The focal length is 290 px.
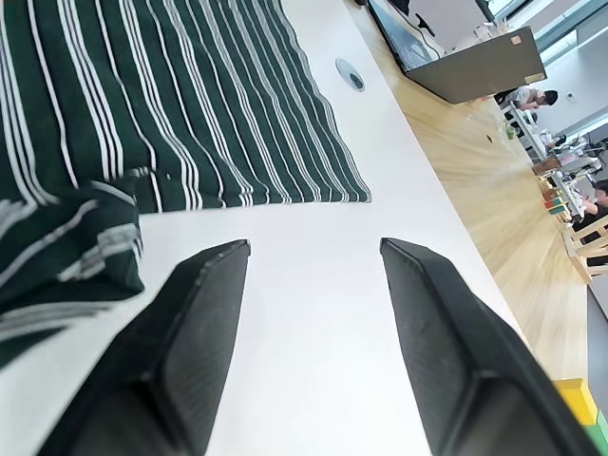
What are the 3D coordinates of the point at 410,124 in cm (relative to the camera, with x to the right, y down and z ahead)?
(18.7, -20.4, 50.5)

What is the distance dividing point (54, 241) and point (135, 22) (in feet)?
0.57

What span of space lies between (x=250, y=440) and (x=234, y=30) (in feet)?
1.10

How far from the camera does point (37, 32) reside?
0.498ft

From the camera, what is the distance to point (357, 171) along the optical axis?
0.32 metres

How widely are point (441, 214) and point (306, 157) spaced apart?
0.833 ft

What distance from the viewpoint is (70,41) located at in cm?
16.3

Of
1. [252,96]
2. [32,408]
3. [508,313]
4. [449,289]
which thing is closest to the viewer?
[449,289]

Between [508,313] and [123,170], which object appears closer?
[123,170]

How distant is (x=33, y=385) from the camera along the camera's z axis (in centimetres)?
10.7

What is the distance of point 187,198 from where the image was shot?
0.17m

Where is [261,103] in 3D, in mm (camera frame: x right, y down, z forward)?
(-39, -127, 264)

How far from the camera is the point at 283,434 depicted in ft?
0.51

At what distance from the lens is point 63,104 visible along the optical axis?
14.7 centimetres

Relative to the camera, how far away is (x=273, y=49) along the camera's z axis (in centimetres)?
31.5

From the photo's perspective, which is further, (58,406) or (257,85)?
(257,85)

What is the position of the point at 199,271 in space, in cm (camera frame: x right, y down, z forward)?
(-2.5, 0.7, 7.0)

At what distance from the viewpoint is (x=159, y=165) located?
16.6cm

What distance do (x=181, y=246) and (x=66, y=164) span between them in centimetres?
6.4

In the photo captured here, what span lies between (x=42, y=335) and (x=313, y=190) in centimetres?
20.4

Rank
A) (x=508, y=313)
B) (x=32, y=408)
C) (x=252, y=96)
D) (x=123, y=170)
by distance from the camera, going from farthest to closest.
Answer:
(x=508, y=313) > (x=252, y=96) > (x=123, y=170) > (x=32, y=408)

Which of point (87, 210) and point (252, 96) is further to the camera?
point (252, 96)

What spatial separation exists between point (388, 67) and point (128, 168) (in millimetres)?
566
